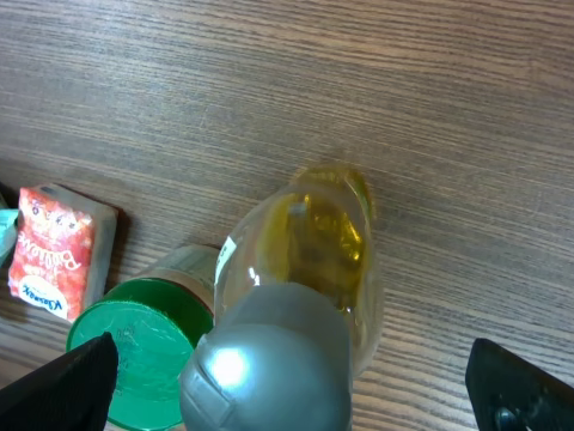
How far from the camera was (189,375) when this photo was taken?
0.066 metres

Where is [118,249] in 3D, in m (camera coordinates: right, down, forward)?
(-0.109, 0.022, 0.252)

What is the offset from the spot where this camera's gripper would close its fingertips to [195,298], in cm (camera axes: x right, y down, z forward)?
(-4.2, 0.3, 8.2)

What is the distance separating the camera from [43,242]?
227 mm

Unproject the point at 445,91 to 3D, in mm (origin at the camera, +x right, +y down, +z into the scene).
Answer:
(81, -63, 197)

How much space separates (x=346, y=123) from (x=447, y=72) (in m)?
0.057

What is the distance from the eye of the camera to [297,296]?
0.245ft

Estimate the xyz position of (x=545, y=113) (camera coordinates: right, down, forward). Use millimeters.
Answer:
(129, -51, 190)

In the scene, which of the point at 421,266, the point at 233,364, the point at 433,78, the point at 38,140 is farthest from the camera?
the point at 38,140

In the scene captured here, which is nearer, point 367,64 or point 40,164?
point 367,64

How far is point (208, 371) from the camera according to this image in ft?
0.210

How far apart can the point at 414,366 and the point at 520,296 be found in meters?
0.073

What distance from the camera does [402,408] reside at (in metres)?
0.237

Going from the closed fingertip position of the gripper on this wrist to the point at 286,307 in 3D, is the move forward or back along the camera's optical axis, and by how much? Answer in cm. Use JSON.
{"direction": "back", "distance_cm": 2.4}

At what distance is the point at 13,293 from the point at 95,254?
6.8cm

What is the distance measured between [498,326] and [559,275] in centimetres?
4.2

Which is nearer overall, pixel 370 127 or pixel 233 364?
pixel 233 364

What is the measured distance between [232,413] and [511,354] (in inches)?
2.31

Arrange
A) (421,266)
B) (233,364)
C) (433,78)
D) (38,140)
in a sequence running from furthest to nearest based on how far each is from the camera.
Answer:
1. (38,140)
2. (421,266)
3. (433,78)
4. (233,364)

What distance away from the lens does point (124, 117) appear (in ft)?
0.764

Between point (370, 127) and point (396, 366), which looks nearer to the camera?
point (370, 127)

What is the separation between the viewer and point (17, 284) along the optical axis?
243mm

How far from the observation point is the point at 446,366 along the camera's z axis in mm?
226

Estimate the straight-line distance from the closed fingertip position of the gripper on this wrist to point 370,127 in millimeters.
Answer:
146

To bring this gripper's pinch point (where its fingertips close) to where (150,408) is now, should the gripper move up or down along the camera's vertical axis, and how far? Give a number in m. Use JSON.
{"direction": "down", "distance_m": 0.050}

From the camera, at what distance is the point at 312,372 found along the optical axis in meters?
0.063
